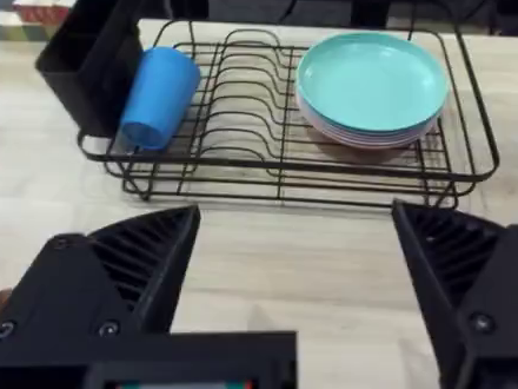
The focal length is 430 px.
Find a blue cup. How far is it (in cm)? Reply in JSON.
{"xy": [158, 97], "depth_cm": 47.1}
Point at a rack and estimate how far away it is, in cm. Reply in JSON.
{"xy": [285, 165], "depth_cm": 39.4}
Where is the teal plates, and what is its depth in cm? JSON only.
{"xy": [370, 78], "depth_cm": 53.5}
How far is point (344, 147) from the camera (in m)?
0.521
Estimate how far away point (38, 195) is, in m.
0.485
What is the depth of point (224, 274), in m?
0.426
